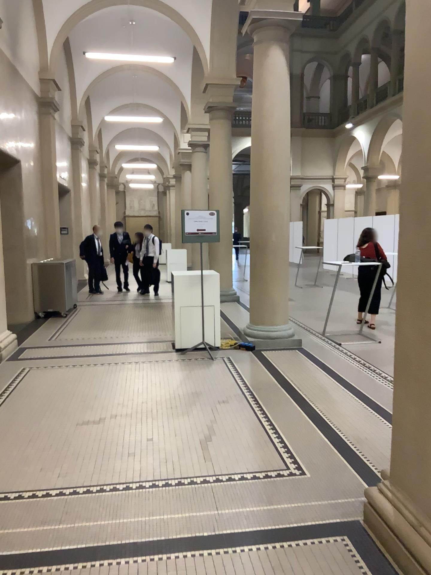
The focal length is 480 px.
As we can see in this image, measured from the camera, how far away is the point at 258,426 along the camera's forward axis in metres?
3.76

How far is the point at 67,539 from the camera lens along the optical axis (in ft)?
7.93

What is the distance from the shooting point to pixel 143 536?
244 cm

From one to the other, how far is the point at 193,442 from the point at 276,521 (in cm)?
106

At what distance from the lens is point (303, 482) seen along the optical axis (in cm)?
292

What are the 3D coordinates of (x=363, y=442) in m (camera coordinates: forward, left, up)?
(3.46, -1.08, -1.17)

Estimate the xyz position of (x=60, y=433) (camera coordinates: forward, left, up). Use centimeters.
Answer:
(364, 118, -116)

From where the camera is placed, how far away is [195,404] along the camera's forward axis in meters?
4.26

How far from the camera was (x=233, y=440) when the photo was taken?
352 cm

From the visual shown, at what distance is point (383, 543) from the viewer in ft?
7.59

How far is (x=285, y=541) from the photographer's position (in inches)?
94.7

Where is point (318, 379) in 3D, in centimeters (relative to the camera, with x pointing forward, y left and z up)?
(486, -106, -100)

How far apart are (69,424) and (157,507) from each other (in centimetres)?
141

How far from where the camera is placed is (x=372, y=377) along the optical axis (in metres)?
4.87

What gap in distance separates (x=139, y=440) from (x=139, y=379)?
1456 mm
